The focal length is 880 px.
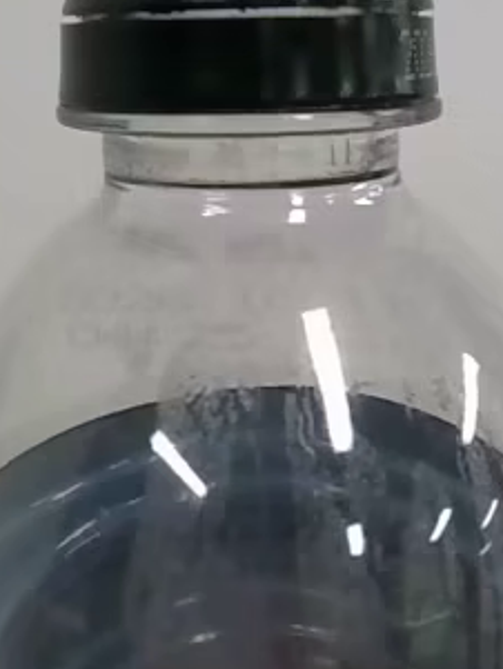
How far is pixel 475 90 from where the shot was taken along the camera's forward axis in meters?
0.278

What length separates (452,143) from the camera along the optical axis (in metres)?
0.279

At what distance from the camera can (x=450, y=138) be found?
27.8cm

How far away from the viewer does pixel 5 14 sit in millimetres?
219

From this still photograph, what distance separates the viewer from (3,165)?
0.223m
